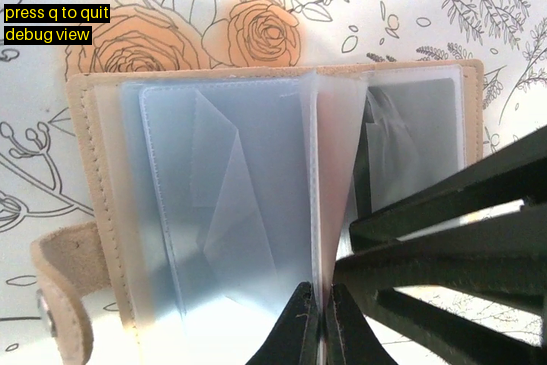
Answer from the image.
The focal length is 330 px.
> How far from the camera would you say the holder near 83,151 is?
roughly 9 cm
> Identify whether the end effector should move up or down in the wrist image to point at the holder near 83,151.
up
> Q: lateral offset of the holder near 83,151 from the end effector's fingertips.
7 cm to the left
